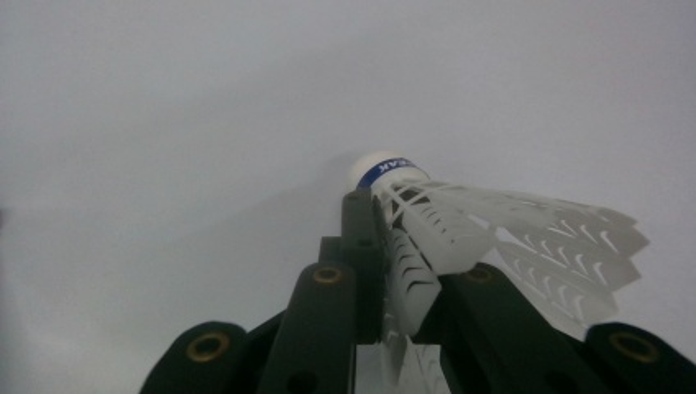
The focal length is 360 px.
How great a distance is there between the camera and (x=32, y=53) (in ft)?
0.515

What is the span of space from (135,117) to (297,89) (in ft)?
0.225

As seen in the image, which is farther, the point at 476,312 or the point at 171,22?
the point at 171,22

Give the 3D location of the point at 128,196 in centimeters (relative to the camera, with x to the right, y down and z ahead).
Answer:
(-8.3, 0.0, 13.3)

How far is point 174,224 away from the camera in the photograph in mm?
130

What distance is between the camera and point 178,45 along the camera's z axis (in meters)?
0.163

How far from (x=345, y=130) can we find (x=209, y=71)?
0.222 ft

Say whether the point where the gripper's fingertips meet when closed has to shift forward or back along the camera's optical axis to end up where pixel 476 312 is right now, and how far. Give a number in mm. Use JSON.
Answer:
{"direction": "back", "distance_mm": 51}

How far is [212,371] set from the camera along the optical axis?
0.173 ft

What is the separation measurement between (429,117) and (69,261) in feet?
0.485

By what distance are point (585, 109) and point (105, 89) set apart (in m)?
0.214

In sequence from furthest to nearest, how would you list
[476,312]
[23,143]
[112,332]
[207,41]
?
[207,41] → [23,143] → [112,332] → [476,312]

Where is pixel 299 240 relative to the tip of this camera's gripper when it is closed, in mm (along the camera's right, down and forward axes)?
(-27, 8, 17)

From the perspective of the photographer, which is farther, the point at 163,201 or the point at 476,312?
the point at 163,201

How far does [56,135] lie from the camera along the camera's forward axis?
0.141 m

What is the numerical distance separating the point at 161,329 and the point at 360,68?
13.2 cm

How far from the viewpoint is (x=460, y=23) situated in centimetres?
18.0

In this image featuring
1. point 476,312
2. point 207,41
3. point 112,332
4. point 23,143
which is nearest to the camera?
point 476,312

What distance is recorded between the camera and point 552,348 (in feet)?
0.175

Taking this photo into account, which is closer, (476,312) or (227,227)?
(476,312)

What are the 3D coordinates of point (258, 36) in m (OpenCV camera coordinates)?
(-0.043, -0.076, 0.168)

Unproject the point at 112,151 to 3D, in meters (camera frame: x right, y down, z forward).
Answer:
(-0.094, -0.018, 0.140)

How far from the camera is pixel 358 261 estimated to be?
0.079 m

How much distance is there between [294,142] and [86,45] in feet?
0.355

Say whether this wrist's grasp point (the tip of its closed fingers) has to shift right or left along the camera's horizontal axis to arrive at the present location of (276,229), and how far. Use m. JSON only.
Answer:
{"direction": "left", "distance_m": 0.036}

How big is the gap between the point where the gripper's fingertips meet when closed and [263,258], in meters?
0.044

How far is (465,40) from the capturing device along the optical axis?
0.176 metres
